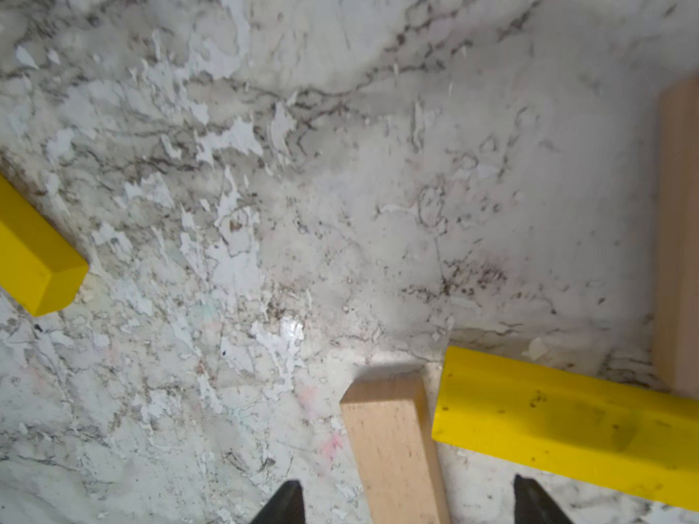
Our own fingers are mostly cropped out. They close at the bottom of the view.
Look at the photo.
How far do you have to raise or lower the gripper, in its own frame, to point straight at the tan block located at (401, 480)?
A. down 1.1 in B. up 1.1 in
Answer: A
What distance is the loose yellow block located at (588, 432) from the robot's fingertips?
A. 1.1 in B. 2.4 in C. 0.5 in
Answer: B
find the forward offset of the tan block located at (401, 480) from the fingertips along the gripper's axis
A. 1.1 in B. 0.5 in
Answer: A
